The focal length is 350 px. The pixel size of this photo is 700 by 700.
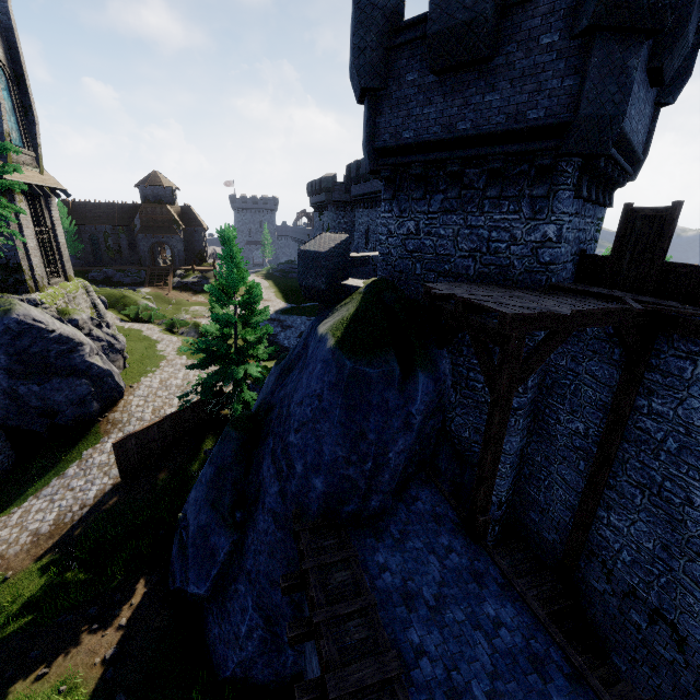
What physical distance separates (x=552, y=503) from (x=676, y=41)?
10.8 m

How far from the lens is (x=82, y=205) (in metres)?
52.5

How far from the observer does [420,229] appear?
9664 mm

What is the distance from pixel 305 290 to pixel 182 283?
153 ft

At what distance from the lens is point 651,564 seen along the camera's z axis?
744 centimetres

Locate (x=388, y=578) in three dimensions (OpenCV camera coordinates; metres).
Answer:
(0.75, 4.41, 6.77)

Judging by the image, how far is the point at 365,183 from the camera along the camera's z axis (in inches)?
1211

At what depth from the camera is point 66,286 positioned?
22.3 metres

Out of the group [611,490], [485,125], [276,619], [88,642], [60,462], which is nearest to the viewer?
[485,125]

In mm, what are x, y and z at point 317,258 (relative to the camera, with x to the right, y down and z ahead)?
(-1065, -3015, 11555)

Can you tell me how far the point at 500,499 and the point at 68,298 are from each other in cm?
2621

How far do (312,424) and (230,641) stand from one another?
6.79 m

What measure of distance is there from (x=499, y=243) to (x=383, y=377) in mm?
4298

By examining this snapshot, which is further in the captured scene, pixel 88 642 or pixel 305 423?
pixel 88 642

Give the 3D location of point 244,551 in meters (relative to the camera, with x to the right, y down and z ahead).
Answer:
(-2.98, 5.69, 9.88)

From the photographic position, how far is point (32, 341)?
15359mm

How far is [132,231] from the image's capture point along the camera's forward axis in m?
54.4

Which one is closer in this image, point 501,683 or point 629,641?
point 501,683

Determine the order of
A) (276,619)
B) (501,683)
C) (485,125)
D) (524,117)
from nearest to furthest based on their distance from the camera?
(501,683), (524,117), (485,125), (276,619)

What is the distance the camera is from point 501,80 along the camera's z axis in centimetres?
715

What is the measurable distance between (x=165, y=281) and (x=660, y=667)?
58.0 metres

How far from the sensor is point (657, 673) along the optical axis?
748 cm

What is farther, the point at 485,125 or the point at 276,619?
the point at 276,619
